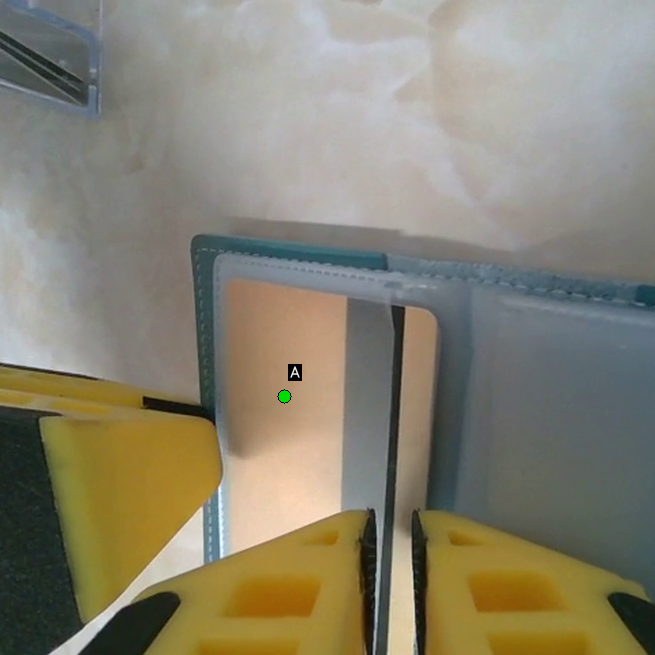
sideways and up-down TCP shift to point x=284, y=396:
left: 2.2cm; up: 1.3cm
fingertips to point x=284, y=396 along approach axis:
2.4cm
